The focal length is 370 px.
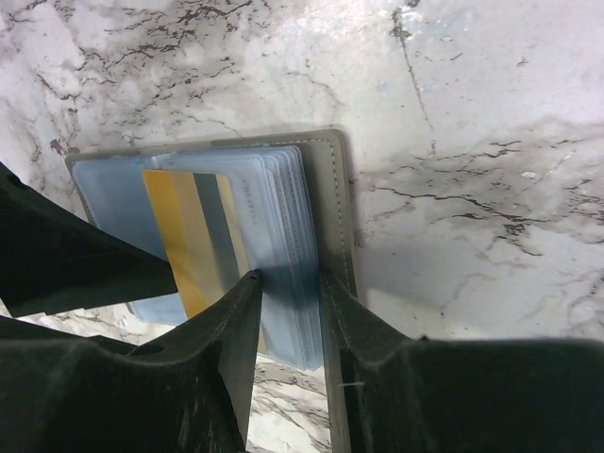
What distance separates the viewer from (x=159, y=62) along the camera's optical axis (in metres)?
0.151

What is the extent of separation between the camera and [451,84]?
0.109m

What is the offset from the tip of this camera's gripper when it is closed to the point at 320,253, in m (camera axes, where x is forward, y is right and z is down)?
(0.000, 0.012, -0.010)

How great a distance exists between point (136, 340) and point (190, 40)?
0.206 meters

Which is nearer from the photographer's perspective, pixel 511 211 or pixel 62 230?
pixel 511 211

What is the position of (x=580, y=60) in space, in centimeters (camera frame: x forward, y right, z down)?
(9.4, 7.1, -4.3)

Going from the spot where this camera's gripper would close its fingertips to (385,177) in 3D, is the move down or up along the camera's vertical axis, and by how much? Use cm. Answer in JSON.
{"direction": "up", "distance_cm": 3.7}

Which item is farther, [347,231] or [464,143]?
[347,231]

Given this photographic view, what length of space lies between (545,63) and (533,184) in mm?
34

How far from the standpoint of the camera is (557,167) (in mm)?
106

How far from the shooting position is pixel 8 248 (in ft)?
0.514

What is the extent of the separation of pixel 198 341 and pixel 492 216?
0.317 feet

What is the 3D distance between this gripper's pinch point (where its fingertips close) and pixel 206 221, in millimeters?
41

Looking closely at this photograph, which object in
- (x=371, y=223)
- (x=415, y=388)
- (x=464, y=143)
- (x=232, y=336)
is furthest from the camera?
(x=371, y=223)

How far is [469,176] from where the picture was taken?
0.117m

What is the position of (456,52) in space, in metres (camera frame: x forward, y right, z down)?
(0.105, 0.043, -0.051)

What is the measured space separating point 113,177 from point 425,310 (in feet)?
0.501

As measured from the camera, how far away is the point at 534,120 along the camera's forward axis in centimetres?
10.3

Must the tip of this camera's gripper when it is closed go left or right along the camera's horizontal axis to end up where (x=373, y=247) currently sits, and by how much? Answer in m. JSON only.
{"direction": "right", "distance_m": 0.032}

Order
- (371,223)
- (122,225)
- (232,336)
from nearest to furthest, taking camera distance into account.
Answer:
(232,336) < (371,223) < (122,225)

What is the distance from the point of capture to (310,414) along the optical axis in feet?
0.676

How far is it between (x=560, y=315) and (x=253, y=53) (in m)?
0.139

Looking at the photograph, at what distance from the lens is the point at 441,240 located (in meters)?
0.130

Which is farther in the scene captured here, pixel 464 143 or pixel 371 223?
pixel 371 223

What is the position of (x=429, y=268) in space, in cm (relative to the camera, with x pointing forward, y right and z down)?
(13.6, 4.6, 1.5)

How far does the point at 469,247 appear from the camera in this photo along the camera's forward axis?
12.7 centimetres

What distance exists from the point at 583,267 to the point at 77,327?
330 millimetres
